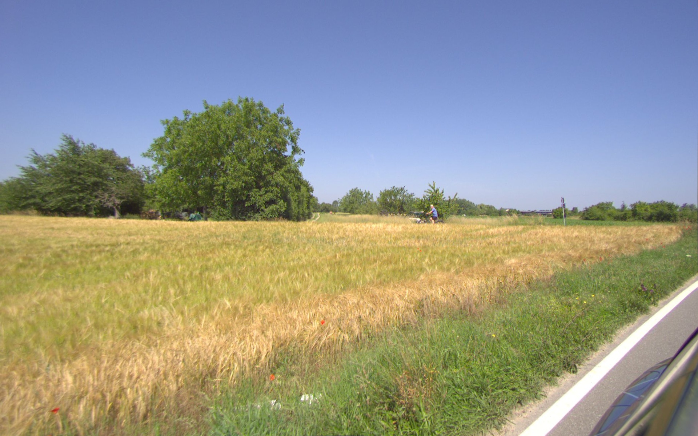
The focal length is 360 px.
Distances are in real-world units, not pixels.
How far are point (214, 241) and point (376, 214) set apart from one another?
156ft

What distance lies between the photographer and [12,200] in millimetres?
41571

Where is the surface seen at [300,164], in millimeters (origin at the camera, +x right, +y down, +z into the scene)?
(-3651, -3960, 29797)

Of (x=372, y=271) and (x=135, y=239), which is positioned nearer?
(x=372, y=271)

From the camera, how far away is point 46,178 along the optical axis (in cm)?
3679

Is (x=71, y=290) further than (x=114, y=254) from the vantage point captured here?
No

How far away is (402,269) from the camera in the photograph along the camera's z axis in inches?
359

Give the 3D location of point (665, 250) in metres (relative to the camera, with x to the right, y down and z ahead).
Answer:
(10.89, 1.20, 12.24)

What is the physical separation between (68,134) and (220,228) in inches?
1196

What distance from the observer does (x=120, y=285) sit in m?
7.52

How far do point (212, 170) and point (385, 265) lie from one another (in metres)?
27.3

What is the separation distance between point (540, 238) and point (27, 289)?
56.0 ft

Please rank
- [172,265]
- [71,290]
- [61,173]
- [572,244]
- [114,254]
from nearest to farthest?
[71,290] → [172,265] → [114,254] → [572,244] → [61,173]

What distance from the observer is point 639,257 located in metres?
10.2

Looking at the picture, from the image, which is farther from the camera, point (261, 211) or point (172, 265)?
point (261, 211)

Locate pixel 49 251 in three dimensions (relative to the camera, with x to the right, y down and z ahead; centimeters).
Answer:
(-940, 116, 1151)

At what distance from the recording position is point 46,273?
8701mm

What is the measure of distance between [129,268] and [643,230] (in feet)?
71.3

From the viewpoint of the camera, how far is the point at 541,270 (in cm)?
783

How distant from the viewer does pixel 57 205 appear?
124 feet

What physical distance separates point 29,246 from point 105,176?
97.7 ft

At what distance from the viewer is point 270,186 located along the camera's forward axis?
30.3 m

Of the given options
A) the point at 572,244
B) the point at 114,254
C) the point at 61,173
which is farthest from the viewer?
the point at 61,173
